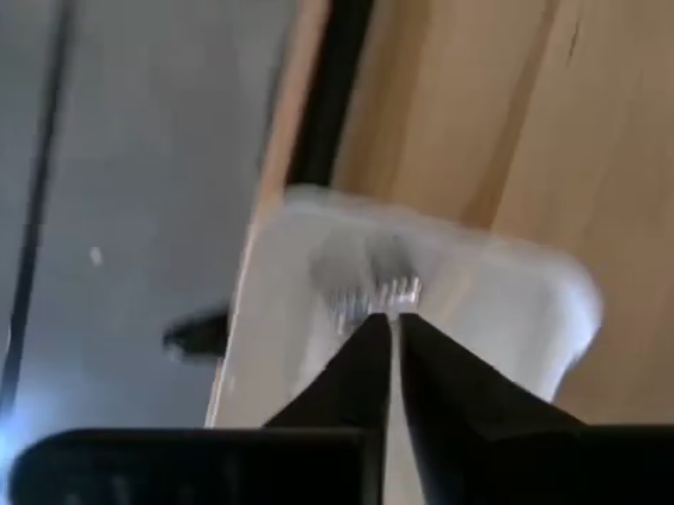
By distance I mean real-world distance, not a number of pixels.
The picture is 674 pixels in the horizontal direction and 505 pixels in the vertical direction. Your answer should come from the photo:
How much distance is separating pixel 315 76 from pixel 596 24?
0.453 ft

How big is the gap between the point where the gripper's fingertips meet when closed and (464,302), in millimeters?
81

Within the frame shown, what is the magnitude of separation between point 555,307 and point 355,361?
0.108m

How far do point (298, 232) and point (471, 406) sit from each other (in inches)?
5.17

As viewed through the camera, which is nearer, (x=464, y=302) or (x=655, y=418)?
(x=464, y=302)

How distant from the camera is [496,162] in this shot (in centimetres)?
22.8

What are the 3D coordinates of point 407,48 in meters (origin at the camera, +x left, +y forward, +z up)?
(-0.037, 0.238, 0.108)

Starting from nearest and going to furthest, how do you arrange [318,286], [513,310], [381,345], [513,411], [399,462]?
[513,411], [381,345], [513,310], [318,286], [399,462]

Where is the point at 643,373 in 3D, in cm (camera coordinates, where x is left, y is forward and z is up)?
(-14.8, 21.2, -5.9)

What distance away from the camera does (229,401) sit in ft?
0.666

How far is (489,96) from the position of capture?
0.744 feet

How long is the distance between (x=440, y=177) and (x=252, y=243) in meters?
0.109

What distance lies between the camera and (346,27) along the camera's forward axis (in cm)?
23.7

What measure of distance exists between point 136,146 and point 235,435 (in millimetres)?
1114

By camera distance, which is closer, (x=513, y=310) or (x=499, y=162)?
(x=513, y=310)

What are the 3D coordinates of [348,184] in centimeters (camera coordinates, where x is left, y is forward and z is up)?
(-0.7, 25.5, 3.8)

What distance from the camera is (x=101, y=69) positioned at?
103.7 cm

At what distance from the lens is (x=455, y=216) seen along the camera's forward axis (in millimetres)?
236

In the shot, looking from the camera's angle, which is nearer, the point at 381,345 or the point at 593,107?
the point at 381,345

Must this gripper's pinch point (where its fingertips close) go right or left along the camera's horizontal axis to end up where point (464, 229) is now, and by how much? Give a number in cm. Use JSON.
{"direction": "right", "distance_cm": 5.2}

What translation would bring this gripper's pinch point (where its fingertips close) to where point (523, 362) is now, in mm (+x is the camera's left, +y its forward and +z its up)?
(-58, 65, -23)

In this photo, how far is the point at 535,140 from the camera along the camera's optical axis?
22.1cm

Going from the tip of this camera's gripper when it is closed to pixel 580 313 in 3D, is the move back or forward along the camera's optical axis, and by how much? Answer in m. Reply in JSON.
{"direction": "forward", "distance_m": 0.043}

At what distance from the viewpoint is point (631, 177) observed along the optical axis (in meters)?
0.208

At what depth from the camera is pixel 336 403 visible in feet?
0.205

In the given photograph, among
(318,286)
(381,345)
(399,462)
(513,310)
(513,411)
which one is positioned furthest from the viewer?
(399,462)
